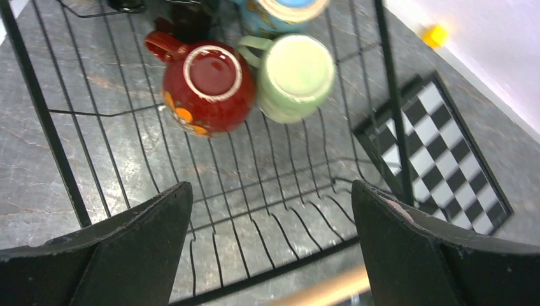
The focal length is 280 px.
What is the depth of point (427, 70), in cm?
46.8
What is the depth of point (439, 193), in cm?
44.9
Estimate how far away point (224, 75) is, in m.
0.28
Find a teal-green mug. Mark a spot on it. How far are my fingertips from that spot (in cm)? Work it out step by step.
Where the fingertips would meet: pixel (270, 188), depth ≈ 14.9 cm
Teal-green mug: pixel (295, 64), depth ≈ 28.6 cm
Forward = object depth − fingertip depth = 28.6 − 14.9 = 13.7 cm
Right of the fingertips ≈ 2.3 cm
Down from the fingertips ≈ -11.2 cm
Total distance = √(forward² + right² + down²) = √(13.7² + 2.3² + (-11.2)²) = 17.8 cm
